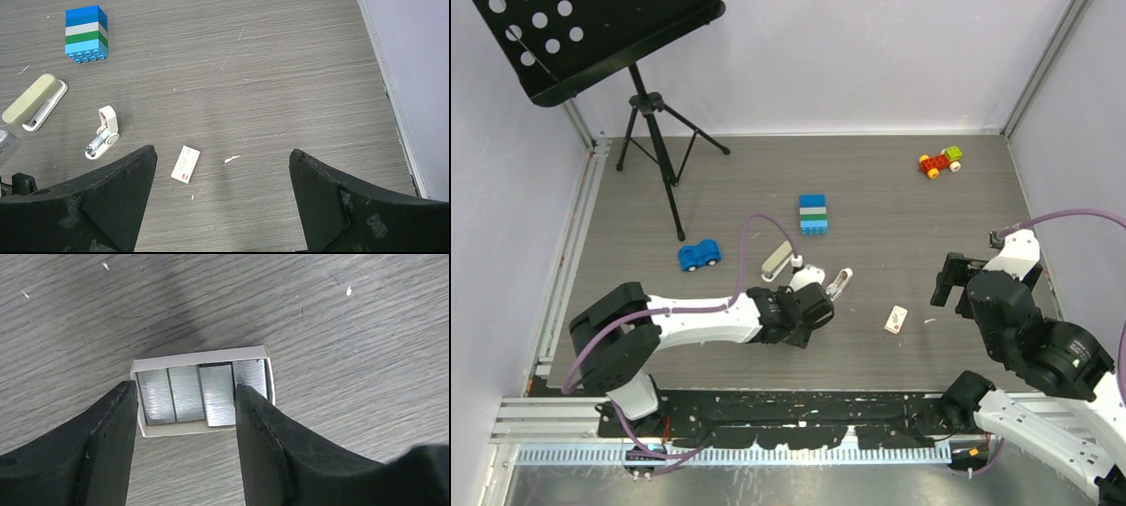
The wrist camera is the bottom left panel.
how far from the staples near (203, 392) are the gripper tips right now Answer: 0.8 centimeters away.
